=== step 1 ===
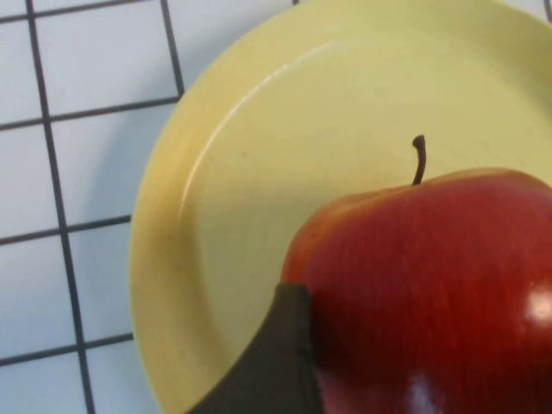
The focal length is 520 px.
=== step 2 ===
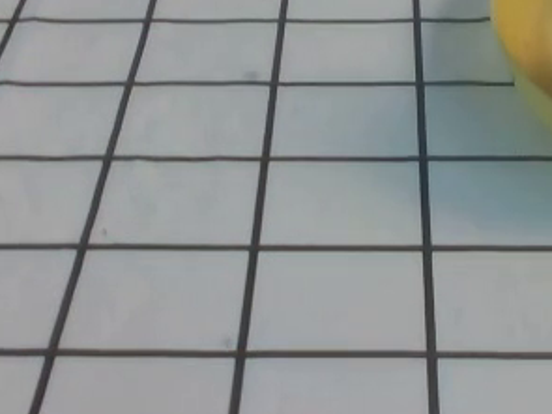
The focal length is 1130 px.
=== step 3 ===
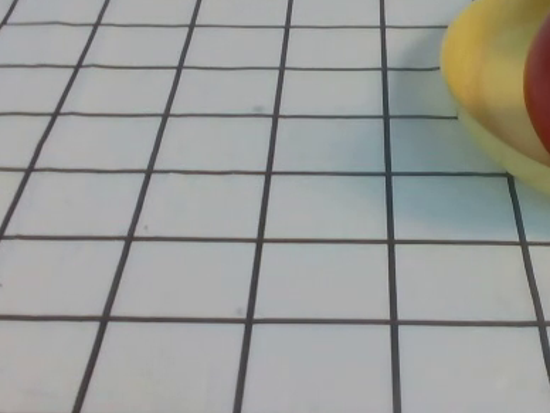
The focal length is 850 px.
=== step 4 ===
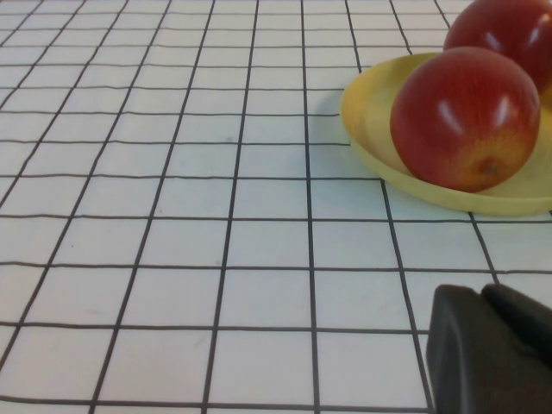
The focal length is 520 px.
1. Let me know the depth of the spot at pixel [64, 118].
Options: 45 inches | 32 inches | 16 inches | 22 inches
16 inches
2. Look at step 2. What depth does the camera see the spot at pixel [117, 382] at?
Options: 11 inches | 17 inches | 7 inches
11 inches
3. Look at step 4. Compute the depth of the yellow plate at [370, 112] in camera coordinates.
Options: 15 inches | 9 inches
15 inches
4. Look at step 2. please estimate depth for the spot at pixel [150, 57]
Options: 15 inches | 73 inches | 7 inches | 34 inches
15 inches
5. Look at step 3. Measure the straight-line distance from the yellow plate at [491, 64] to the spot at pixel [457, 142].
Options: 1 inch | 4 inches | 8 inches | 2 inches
2 inches
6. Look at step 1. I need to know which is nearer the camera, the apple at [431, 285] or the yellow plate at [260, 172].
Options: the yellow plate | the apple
the apple
